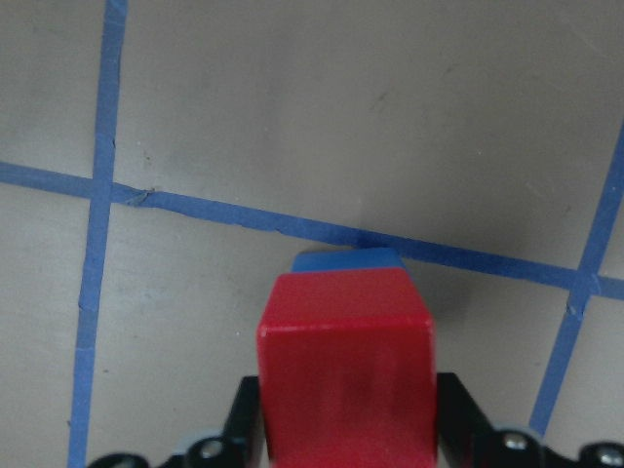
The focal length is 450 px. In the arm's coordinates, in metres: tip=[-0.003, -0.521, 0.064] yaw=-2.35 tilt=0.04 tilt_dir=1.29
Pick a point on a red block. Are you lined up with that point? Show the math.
Red block: at (347, 374)
Going straight down, the gripper lands at: (347, 397)
Offset right in the image ~ -0.001 m
Offset up in the image ~ 0.021 m
Image right, in the arm's axes = (cos(yaw), sin(yaw)) = (cos(-2.35), sin(-2.35)) = (-0.703, -0.711)
Image up, in the arm's axes = (-sin(yaw), cos(yaw)) = (0.711, -0.703)
Move = offset right * image right + offset up * image up = -0.001 * (-0.703, -0.711) + 0.021 * (0.711, -0.703) = (0.016, -0.014) m
Goal = tip + move = (-0.003, -0.521) + (0.016, -0.014) = (0.013, -0.535) m
Distance to move = sqrt(0.016**2 + (-0.014)**2) = 0.021 m
Lined up (within 0.02 m)? 0.021 >= 0.02, so no
